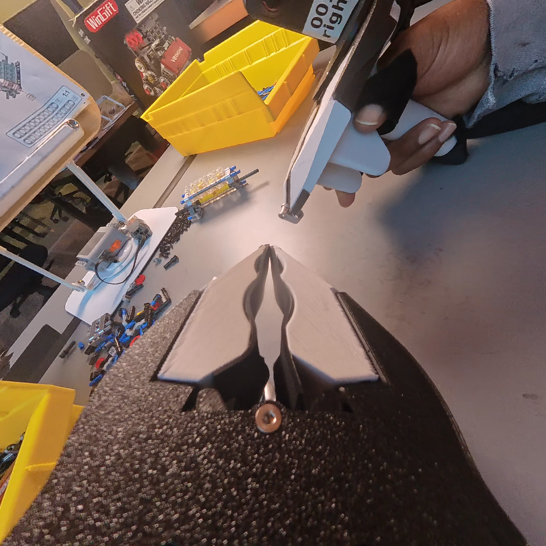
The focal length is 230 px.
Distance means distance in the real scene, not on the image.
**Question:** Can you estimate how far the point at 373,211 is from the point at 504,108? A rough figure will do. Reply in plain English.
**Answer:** approx 5 inches

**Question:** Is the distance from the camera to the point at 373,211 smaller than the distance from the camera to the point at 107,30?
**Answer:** Yep

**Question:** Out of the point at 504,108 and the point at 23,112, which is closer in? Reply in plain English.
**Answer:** It looks like the point at 504,108 is nearer.

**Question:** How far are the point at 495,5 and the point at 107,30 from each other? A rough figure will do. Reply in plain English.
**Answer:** It's about 24 inches.

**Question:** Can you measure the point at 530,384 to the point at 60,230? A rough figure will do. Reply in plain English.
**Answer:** About 175 inches apart.

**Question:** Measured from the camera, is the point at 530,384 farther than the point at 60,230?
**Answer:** Nope

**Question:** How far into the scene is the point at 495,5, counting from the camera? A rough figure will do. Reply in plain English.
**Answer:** I'd estimate 5 inches.

